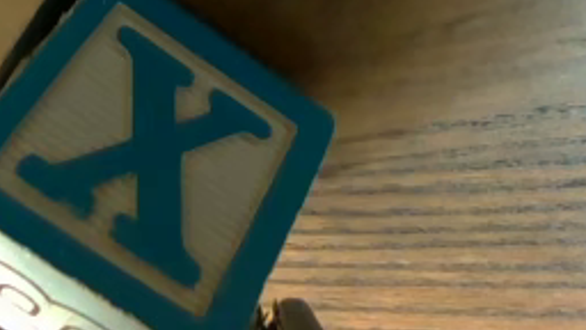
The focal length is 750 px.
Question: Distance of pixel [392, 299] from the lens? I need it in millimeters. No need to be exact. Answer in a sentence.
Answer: The image puts pixel [392, 299] at a depth of 132 millimeters.

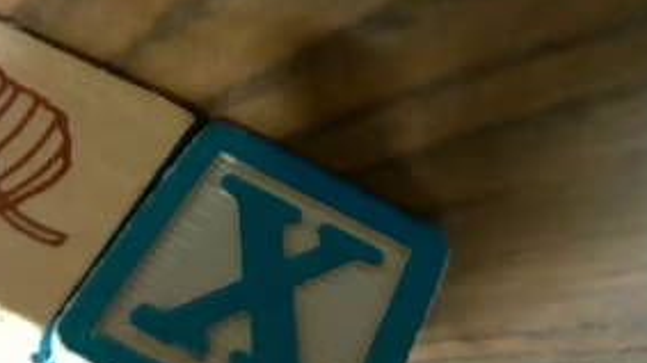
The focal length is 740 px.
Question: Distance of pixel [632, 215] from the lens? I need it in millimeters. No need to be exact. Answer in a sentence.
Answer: The image puts pixel [632, 215] at a depth of 71 millimeters.

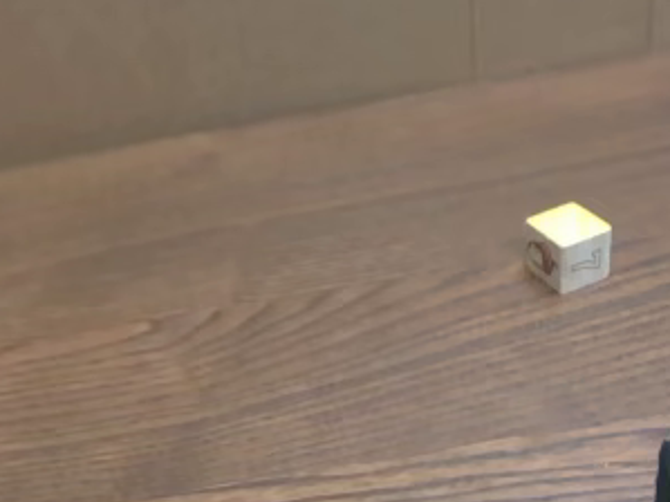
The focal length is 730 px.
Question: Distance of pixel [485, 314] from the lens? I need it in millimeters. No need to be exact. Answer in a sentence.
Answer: The image puts pixel [485, 314] at a depth of 371 millimeters.

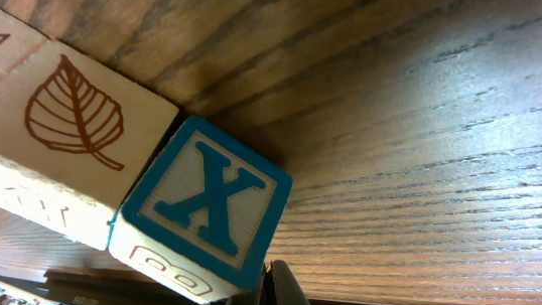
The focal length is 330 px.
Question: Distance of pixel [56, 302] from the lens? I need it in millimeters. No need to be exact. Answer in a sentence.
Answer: The image puts pixel [56, 302] at a depth of 305 millimeters.

